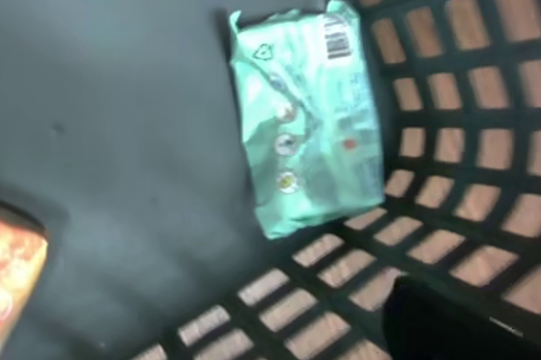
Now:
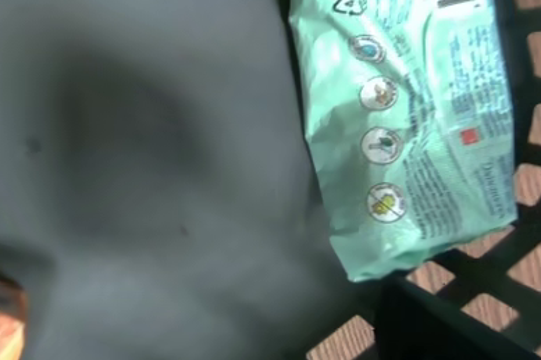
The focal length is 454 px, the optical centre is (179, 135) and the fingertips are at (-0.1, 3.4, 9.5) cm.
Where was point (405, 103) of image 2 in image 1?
[303, 118]
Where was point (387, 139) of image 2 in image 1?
[290, 140]
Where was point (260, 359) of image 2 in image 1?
[204, 297]
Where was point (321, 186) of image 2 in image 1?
[253, 176]
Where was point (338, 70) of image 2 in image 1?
[260, 96]
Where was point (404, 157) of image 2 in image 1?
[301, 153]
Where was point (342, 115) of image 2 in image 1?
[264, 126]
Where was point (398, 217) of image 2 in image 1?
[295, 190]
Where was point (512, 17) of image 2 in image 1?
[382, 69]
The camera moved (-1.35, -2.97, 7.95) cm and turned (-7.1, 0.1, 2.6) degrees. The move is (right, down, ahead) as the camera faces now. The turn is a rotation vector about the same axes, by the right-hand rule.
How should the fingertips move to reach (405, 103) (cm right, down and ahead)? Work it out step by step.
In image 1: (303, 118)
Lens distortion: small
Without the rotation = (303, 118) rotated by (7.1, -0.1, -2.6) degrees = (302, 55)
Shift in x = 302 - 405 = -103 px
Pixels from centre = 302 - 179 = 123 px
Depth = (focal length * move right - pixels from centre * move ahead) / shift = (454 * (-1.35) - 123 * 7.95) / (-103) = (-612.9 - 977.85) / (-103) = -1590.75 / (-103) = 15.4 cm
Right of the camera = (x - centre x) * depth / focal length = (405 - 179) * 15.4 / 454 = 7.7 cm
Down from the camera = (y - centre y) * depth / focal length = (103 - 135) * 15.4 / 454 = -1.1 cm
Offset = (right, down, depth) - fingertips = (7.7, -1.1, 15.4) - (-0.1, 3.4, 9.5) = (7.8, -4.5, 5.9) cm
Between the fingers? no
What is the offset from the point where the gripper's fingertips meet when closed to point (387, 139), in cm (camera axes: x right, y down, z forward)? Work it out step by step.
In image 1: (290, 140)
Lens distortion: small
Without the rotation = (290, 140) rotated by (7.1, -0.1, -2.6) degrees = (289, 78)
Shift in x = 289 - 387 = -98 px
Pixels from centre = 289 - 179 = 110 px
Depth = (focal length * move right - pixels from centre * move ahead) / shift = (454 * (-1.35) - 110 * 7.95) / (-98) = (-612.9 - 874.5) / (-98) = -1487.4 / (-98) = 15.2 cm
Right of the camera = (x - centre x) * depth / focal length = (387 - 179) * 15.2 / 454 = 7.0 cm
Down from the camera = (y - centre y) * depth / focal length = (139 - 135) * 15.2 / 454 = 0.1 cm
Offset = (right, down, depth) - fingertips = (7.0, 0.1, 15.2) - (-0.1, 3.4, 9.5) = (7.1, -3.3, 5.7) cm
Between the fingers? no
